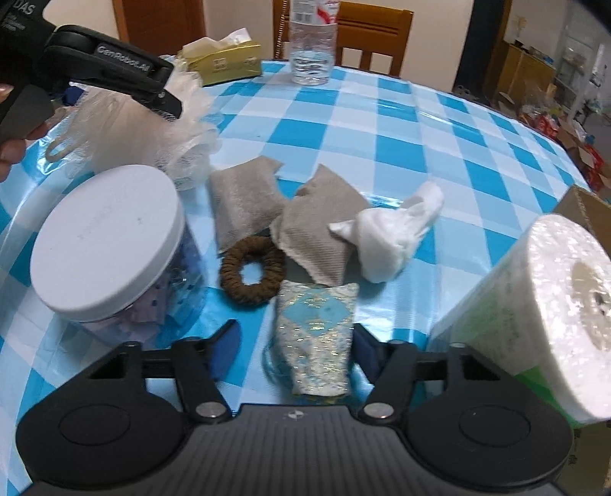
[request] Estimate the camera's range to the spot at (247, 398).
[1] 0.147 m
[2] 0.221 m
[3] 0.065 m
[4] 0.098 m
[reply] 1
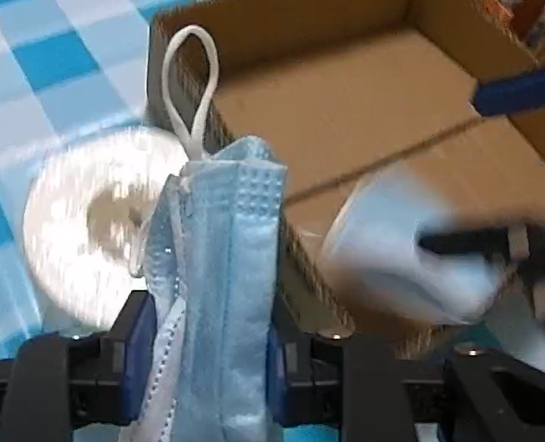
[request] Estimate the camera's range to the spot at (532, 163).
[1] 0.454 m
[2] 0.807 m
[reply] 1
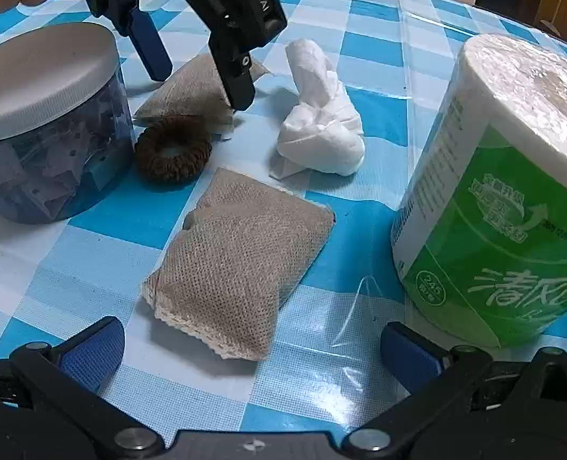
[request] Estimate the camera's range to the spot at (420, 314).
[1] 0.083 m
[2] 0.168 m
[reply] 2
